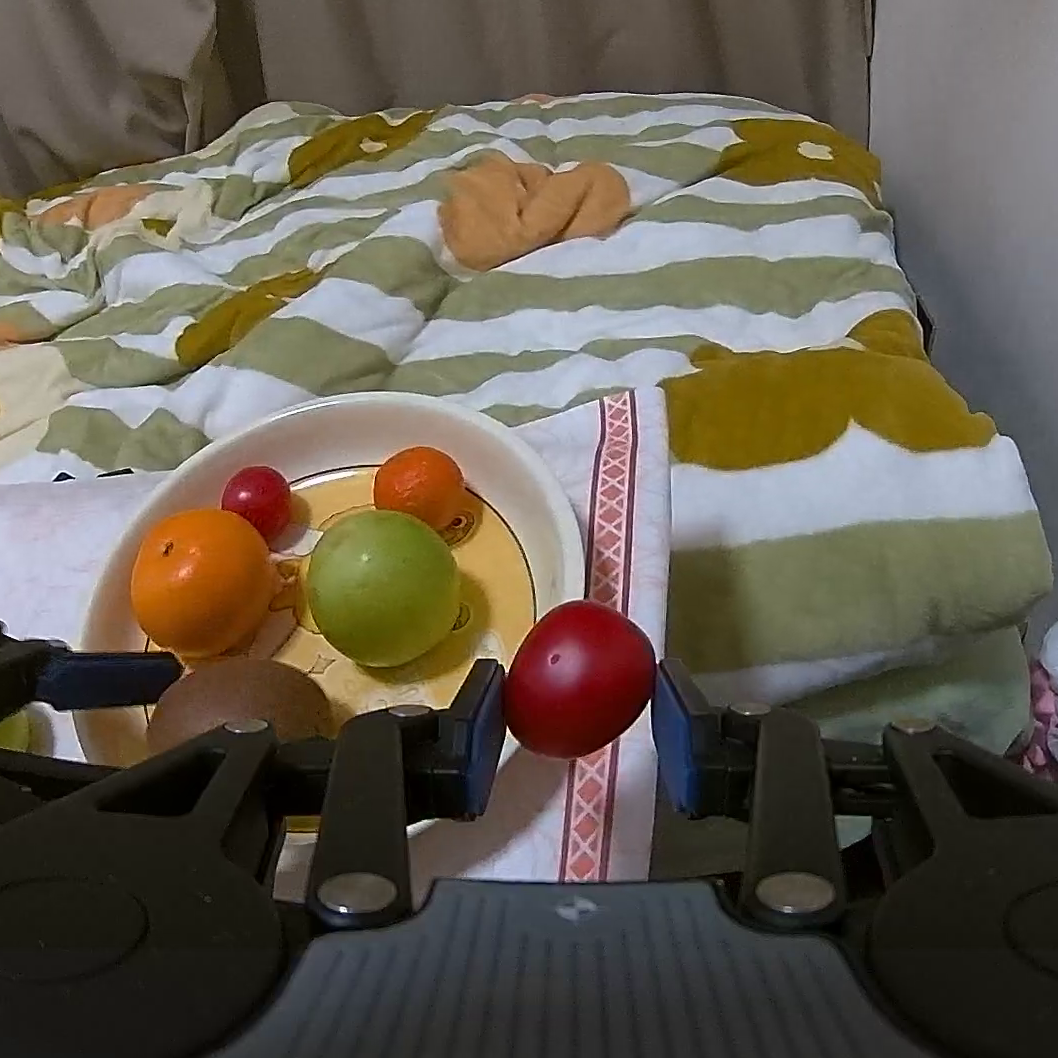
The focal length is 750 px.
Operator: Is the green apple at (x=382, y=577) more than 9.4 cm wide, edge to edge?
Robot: Nope
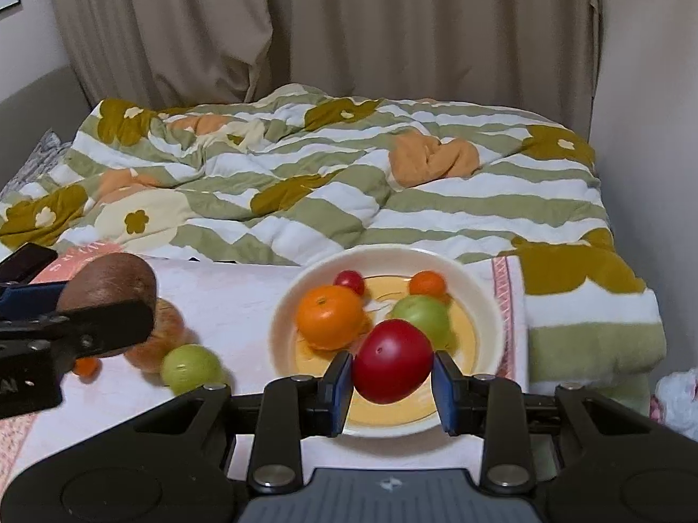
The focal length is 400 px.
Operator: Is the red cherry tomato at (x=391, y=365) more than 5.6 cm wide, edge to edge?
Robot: Nope
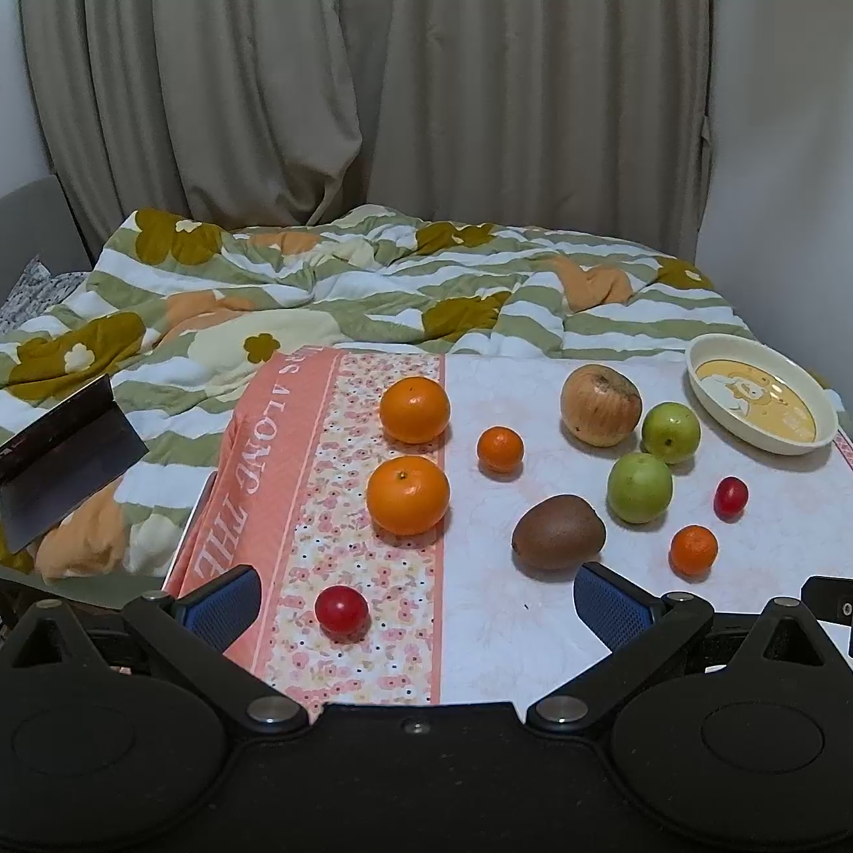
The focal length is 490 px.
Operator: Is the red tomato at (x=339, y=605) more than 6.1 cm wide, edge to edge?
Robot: Nope
